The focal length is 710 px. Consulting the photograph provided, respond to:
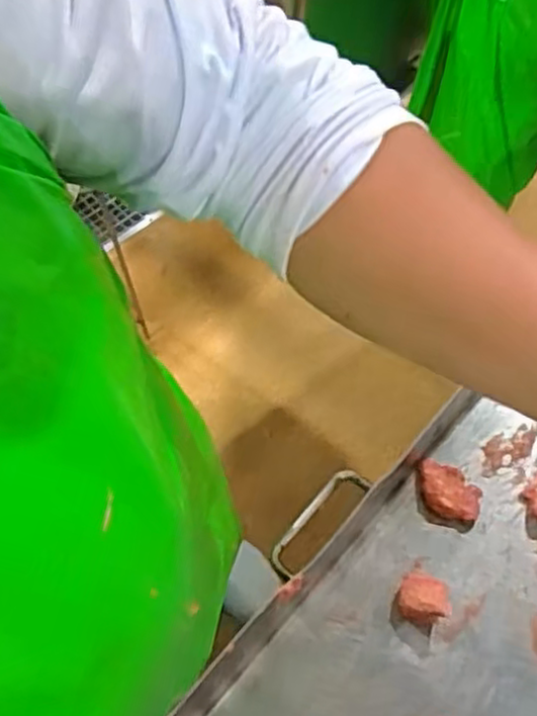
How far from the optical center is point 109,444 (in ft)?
0.947

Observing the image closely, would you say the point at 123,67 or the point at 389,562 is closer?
the point at 123,67

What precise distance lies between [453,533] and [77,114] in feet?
1.871

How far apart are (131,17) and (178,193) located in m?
0.086

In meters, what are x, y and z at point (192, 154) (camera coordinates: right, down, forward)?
(-0.033, -0.089, 0.300)

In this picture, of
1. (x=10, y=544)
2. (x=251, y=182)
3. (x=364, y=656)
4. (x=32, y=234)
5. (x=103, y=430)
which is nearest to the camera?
(x=32, y=234)

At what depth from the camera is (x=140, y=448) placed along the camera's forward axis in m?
0.316

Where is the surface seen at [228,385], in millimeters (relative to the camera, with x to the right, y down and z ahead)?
(-81, 49, 1417)

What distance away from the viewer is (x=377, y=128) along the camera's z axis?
0.300 m

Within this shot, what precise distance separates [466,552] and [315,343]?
2.782ft

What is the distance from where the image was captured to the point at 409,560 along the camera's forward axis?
68.9 cm

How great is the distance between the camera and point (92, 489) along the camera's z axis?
284 millimetres

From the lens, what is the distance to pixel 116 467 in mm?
299

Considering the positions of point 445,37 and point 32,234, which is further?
point 445,37

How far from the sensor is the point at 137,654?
344mm

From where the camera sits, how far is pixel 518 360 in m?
0.296

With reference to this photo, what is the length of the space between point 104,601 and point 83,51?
217mm

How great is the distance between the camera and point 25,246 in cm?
22.0

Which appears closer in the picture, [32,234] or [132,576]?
[32,234]

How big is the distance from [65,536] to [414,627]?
1.547 ft

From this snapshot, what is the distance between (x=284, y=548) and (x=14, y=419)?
45.7 centimetres

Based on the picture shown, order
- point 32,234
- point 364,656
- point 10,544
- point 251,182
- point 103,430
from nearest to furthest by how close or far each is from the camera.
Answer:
point 32,234 < point 10,544 < point 103,430 < point 251,182 < point 364,656

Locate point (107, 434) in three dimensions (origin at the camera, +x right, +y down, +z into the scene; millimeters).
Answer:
(-64, 29, 285)
